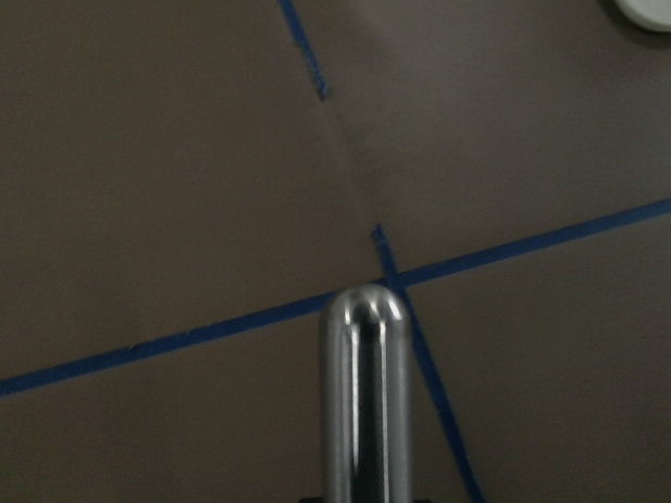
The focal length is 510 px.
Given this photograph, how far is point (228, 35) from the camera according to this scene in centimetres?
39.3

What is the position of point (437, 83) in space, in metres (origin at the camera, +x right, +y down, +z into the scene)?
(0.077, -0.128, 0.385)

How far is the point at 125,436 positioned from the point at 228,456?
6.1 centimetres

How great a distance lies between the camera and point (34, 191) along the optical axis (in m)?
0.342

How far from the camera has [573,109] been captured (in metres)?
0.386

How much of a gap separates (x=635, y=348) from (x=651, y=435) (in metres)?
0.053

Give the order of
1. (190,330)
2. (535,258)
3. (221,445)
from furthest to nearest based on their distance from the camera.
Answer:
(535,258)
(190,330)
(221,445)

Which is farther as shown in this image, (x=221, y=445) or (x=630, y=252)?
(x=630, y=252)

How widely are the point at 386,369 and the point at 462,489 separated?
0.215 metres

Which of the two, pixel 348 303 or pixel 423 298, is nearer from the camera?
pixel 348 303

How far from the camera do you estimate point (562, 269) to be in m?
0.340

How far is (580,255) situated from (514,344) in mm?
80

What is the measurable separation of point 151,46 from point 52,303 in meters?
0.206

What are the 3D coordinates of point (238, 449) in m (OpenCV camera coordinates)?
(-0.056, 0.114, 0.291)

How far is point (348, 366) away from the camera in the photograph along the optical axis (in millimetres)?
116

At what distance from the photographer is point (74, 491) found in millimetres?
280

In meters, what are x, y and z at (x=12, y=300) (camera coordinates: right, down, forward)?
(-0.203, 0.031, 0.315)

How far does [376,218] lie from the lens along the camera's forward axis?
0.346 metres

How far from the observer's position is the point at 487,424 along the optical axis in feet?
0.993

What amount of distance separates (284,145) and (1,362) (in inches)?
8.93

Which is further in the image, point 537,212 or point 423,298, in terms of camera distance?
point 537,212

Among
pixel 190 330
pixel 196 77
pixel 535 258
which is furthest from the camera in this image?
pixel 196 77

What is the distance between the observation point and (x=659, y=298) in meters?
0.337
